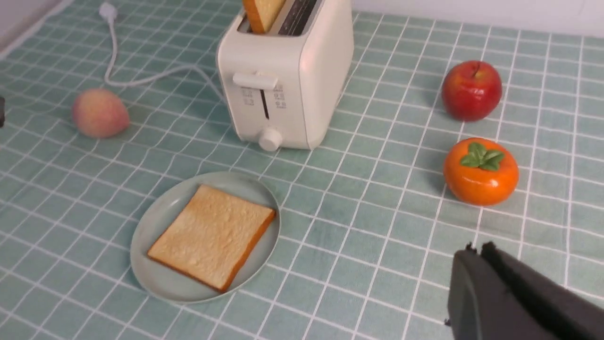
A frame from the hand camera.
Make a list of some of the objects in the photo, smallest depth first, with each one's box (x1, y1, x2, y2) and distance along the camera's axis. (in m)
orange persimmon: [443, 137, 519, 206], 0.493 m
gray plate: [130, 172, 281, 303], 0.500 m
white toaster: [216, 0, 354, 152], 0.513 m
slice of bread: [147, 185, 276, 292], 0.520 m
red apple: [441, 60, 502, 121], 0.573 m
pink peach: [72, 88, 130, 138], 0.650 m

